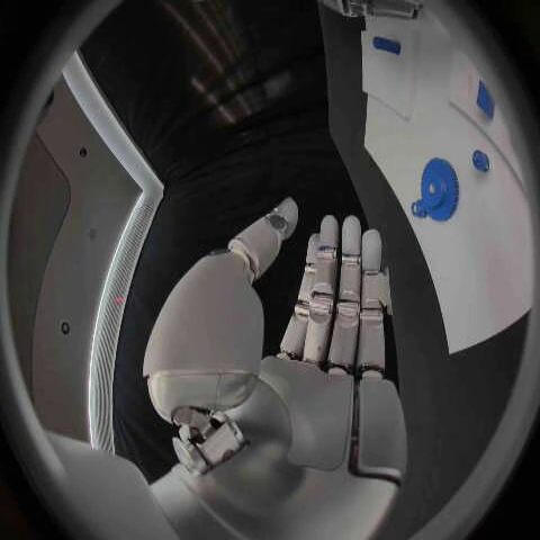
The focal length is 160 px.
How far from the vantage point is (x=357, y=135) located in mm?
303

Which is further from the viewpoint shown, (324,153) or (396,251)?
(324,153)

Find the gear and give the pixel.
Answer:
(437, 183)

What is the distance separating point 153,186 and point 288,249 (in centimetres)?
147.0

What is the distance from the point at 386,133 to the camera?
18.3 cm

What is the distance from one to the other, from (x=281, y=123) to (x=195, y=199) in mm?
796

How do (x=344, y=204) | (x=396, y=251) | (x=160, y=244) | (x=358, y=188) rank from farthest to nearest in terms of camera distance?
1. (x=160, y=244)
2. (x=344, y=204)
3. (x=358, y=188)
4. (x=396, y=251)

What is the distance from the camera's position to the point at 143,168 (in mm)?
1036

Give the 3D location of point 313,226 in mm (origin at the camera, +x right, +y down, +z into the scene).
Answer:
(195, -168, 715)

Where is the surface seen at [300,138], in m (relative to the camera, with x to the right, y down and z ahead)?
(0.197, -0.732, 0.916)

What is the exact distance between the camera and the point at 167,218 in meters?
1.142

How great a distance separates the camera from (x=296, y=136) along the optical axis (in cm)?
93.5

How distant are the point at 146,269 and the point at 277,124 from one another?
54.84 inches

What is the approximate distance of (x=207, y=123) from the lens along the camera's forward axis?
0.896 m

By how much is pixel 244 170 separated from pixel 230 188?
147mm

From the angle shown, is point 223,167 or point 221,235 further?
point 223,167

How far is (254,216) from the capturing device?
833 mm

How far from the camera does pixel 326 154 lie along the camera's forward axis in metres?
0.816
